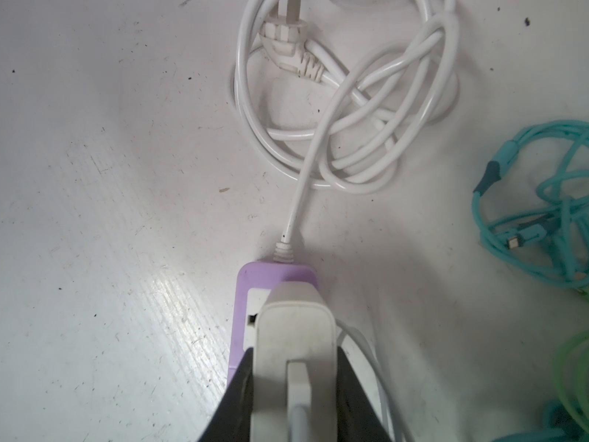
Which is farther out, the spot at pixel (401, 16) or the spot at pixel (544, 415)?
Options: the spot at pixel (401, 16) | the spot at pixel (544, 415)
the spot at pixel (401, 16)

Please report the distance between the lens and the spot at pixel (512, 394).
Options: 24.2 centimetres | 15.8 centimetres
15.8 centimetres

Which of the spot at pixel (381, 143) and the spot at pixel (152, 32) is the camera farther from?
Options: the spot at pixel (152, 32) | the spot at pixel (381, 143)
the spot at pixel (152, 32)

From this vantage point, how far off is the spot at pixel (144, 404)?
Options: 35.7 centimetres | 4.0 centimetres | 8.2 centimetres | 17.1 centimetres
17.1 centimetres

The spot at pixel (30, 227) is how far from the camera?
Options: 19.2 centimetres | 39.5 centimetres
19.2 centimetres

